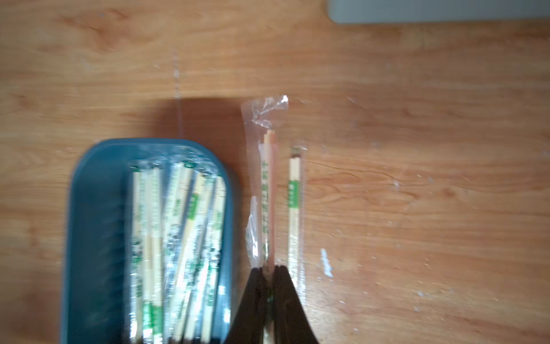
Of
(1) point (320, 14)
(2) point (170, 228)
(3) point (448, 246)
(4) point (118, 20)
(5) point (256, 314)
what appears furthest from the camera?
(4) point (118, 20)

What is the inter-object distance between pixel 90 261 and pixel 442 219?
0.355 metres

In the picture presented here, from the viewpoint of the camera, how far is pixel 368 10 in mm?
178

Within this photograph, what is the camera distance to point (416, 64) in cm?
19.0

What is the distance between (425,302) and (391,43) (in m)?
0.240

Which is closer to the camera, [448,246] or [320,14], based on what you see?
[448,246]

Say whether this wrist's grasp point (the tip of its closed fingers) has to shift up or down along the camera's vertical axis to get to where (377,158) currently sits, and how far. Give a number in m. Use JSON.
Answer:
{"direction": "up", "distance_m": 0.060}

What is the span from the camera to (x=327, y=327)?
20.2cm

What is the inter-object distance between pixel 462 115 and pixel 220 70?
254 millimetres

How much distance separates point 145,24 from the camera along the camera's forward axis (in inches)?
10.07

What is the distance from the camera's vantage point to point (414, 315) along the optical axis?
0.617 ft

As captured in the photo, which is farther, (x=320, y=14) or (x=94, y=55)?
(x=94, y=55)

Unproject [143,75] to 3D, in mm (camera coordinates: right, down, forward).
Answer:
(-166, -113, 254)

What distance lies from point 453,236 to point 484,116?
0.354 ft

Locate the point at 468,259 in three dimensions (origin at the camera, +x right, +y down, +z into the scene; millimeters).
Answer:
(185, 79, 179)

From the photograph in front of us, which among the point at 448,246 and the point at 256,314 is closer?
the point at 256,314

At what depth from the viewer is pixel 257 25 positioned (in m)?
0.223

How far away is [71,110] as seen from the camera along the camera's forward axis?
0.909 feet

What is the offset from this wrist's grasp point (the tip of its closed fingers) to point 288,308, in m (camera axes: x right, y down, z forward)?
(0.006, -0.005, -0.028)

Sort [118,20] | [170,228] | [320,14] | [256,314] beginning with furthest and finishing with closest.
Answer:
1. [118,20]
2. [170,228]
3. [320,14]
4. [256,314]

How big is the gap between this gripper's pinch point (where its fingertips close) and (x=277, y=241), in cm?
12.2

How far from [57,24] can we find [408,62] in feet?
1.557

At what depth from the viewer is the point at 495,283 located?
17.5 centimetres

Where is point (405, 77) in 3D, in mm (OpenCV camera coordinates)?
(136, -84, 192)

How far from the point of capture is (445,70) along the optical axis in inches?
7.28

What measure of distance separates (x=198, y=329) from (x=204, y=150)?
20.6cm

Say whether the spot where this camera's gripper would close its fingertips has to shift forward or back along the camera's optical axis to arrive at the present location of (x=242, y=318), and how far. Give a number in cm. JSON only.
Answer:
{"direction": "back", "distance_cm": 3.1}
